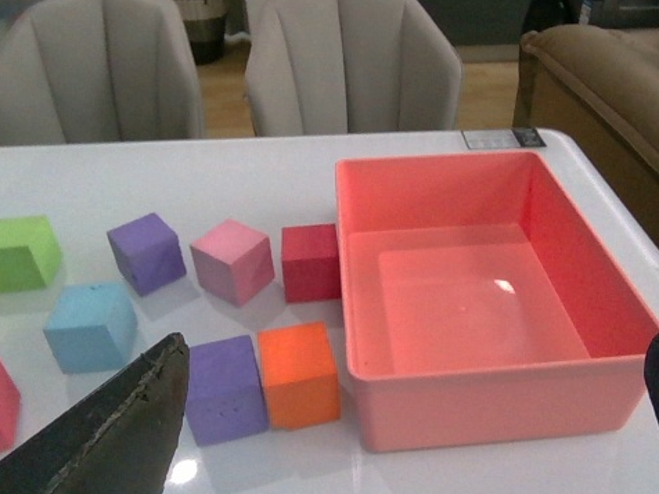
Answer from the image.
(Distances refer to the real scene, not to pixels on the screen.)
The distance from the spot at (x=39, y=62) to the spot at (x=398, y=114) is 75.4cm.
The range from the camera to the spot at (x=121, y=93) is 119.8cm.
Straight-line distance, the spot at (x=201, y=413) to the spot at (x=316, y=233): 22.4cm.
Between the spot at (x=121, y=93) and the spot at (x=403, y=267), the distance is 84.9cm.
